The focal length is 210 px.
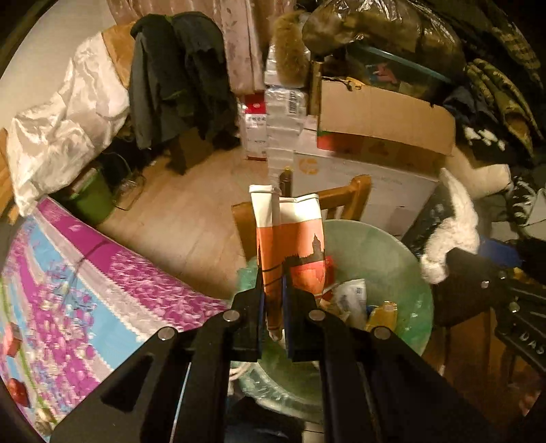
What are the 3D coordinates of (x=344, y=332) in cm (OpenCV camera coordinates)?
(2.6, 4.0, 6.8)

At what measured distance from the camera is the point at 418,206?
602mm

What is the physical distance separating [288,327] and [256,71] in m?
1.116

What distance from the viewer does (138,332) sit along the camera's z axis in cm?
20.4

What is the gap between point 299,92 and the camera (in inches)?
26.97

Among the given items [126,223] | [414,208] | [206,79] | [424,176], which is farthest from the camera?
[126,223]

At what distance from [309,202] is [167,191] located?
1228mm

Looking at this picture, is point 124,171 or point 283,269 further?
point 124,171

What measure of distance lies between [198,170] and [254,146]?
0.401m

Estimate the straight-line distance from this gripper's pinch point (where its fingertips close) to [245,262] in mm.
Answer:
754

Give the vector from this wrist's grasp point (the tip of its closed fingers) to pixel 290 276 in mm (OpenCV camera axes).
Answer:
(8, -8, -24)

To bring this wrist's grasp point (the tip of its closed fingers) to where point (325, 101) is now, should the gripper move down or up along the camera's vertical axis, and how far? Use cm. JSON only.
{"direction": "up", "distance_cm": 32.5}

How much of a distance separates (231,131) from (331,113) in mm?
1027

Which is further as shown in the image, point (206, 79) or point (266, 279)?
point (206, 79)

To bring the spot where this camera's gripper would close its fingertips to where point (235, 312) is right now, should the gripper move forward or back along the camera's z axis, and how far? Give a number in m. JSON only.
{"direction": "back", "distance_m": 0.049}

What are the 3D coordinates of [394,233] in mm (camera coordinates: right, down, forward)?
(474, 34, 735)

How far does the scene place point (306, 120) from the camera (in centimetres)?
72.5

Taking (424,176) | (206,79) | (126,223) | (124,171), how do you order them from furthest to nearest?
1. (124,171)
2. (126,223)
3. (206,79)
4. (424,176)

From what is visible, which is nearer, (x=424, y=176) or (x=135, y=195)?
(x=424, y=176)

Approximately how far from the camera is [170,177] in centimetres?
123.1

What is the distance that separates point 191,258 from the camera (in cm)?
87.1

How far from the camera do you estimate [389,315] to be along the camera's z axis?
260 mm

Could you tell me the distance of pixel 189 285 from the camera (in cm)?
79.1

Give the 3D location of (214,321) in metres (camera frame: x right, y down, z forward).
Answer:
(-0.024, 0.038, 0.075)

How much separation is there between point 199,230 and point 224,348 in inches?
38.10

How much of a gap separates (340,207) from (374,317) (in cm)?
23.3

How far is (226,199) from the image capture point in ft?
3.604
